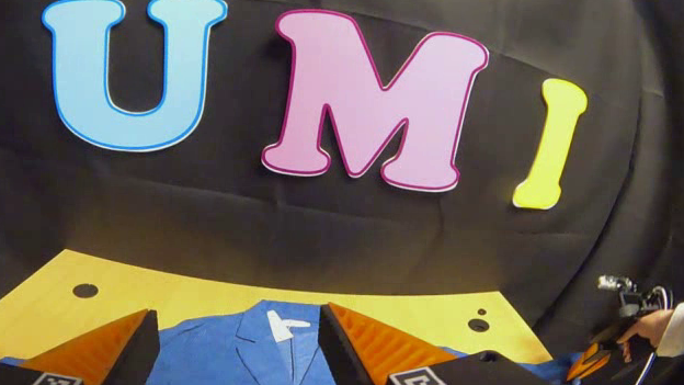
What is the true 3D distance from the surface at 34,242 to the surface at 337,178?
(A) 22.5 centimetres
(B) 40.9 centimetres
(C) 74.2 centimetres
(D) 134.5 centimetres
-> C
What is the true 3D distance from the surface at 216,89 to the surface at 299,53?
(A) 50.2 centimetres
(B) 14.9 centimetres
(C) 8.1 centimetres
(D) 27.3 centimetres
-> B
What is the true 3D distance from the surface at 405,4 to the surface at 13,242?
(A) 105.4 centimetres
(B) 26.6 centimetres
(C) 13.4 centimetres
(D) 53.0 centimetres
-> A
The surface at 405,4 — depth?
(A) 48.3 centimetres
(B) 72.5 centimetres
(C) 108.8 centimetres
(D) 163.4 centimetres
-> A
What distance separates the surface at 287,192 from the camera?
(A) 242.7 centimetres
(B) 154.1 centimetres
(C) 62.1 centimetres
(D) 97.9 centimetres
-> C
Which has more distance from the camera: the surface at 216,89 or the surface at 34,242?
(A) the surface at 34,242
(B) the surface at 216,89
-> A
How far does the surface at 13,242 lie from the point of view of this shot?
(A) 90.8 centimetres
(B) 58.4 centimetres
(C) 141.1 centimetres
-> B
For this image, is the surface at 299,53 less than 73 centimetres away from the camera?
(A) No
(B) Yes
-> B
